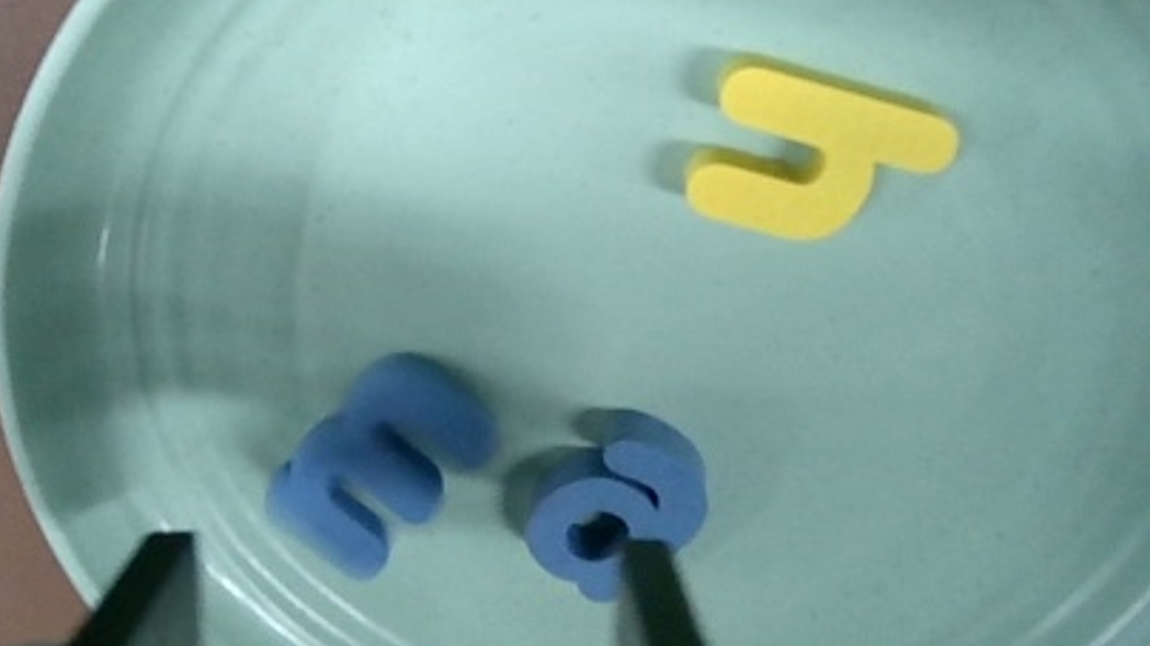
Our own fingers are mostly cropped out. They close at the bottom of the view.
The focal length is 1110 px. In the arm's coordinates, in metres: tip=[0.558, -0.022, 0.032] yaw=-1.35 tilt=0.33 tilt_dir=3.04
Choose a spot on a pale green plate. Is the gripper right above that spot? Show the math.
Pale green plate: at (1031, 428)
Spot straight below the gripper: (431, 508)
Offset right in the image ≈ 0.096 m
Offset up in the image ≈ 0.018 m
Image right, in the arm's axes = (cos(yaw), sin(yaw)) = (cos(-1.35), sin(-1.35)) = (0.219, -0.976)
Image up, in the arm's axes = (-sin(yaw), cos(yaw)) = (0.976, 0.219)
Move = offset right × image right + offset up × image up = 0.096 × (0.219, -0.976) + 0.018 × (0.976, 0.219) = (0.039, -0.090) m
Goal = tip + move = (0.558, -0.022) + (0.039, -0.090) = (0.597, -0.112) m
Length of the move = √(0.039² + (-0.090)²) = 0.098 m
Lined up (within 0.02 m)? 0.098 ≥ 0.02, so no
